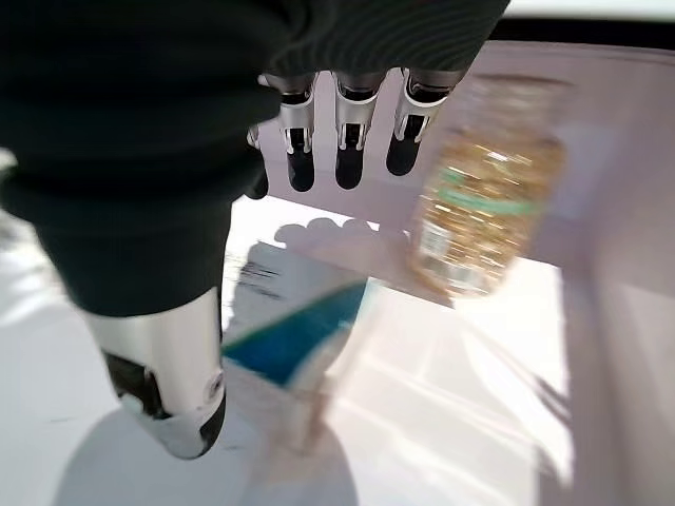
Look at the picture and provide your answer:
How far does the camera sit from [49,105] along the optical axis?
4.1cm

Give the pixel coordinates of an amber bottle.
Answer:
(486, 199)

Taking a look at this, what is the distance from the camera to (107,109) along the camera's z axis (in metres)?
0.042

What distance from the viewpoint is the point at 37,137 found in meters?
0.042
